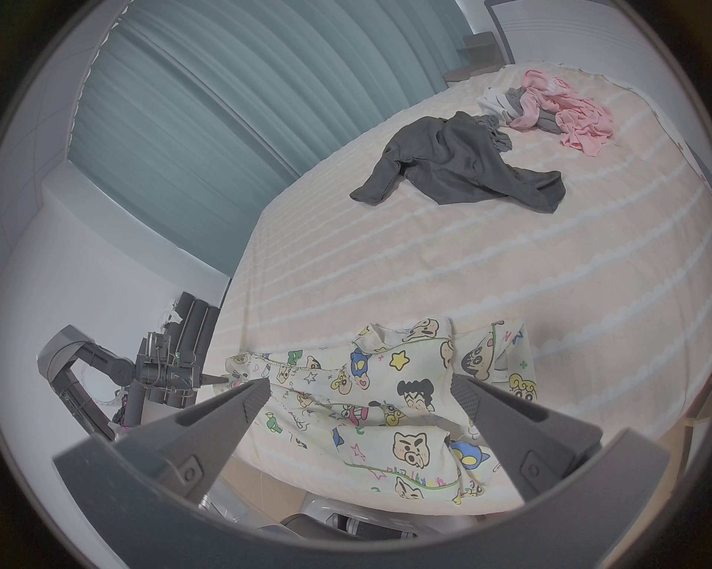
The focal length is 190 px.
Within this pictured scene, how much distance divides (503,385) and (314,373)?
11.24 inches

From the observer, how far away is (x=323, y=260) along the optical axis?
496 millimetres

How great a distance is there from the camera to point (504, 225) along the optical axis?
0.832 ft

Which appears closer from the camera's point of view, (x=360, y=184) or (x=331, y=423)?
(x=331, y=423)

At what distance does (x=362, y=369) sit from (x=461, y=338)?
13.5 cm

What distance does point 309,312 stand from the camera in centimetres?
42.9

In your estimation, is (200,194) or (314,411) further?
(200,194)

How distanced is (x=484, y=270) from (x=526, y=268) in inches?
2.41

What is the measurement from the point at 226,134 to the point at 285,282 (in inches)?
55.58

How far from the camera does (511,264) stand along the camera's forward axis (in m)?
0.226

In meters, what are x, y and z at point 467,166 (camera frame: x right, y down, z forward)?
(0.199, -0.209, 0.278)

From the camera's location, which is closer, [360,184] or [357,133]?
[360,184]

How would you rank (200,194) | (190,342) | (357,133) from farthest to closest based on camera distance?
(190,342), (200,194), (357,133)

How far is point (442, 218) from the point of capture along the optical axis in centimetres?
33.6

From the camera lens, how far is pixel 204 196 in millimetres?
1395

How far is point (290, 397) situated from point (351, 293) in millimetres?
231

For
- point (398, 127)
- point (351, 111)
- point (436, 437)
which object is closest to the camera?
point (436, 437)

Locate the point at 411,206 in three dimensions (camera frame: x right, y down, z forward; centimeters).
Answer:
(12.6, -17.4, 40.1)

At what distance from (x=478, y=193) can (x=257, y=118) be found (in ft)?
4.971

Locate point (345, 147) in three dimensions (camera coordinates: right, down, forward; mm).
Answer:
(-57, -807, 981)

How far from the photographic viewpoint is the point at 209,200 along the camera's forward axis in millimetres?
1436

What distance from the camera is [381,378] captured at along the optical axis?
8.62 inches

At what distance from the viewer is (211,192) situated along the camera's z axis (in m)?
1.376
